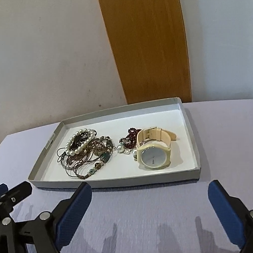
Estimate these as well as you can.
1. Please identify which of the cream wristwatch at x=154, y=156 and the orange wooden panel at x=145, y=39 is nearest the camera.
The cream wristwatch
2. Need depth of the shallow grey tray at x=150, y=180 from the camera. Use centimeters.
19.0 cm
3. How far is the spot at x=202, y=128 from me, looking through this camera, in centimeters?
26.1 cm
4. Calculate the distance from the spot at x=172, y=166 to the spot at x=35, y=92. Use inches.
18.4 in
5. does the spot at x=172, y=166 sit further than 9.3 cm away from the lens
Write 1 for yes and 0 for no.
1
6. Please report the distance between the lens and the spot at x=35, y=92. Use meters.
0.440 m
